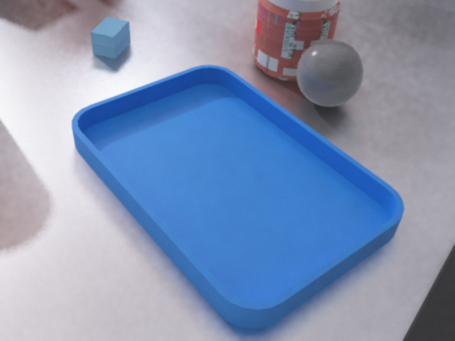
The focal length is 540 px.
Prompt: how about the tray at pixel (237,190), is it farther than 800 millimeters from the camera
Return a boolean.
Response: false

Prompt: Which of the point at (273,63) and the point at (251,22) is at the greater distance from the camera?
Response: Looks like the point at (251,22).

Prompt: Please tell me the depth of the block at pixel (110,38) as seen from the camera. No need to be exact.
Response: It's roughly 580 millimeters from the lens.

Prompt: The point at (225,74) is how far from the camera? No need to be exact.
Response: 554 millimeters.

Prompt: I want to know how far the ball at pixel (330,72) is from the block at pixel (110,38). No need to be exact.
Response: Somewhere around 240 millimeters.

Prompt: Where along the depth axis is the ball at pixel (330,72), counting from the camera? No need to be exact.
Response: Its depth is about 508 millimeters.

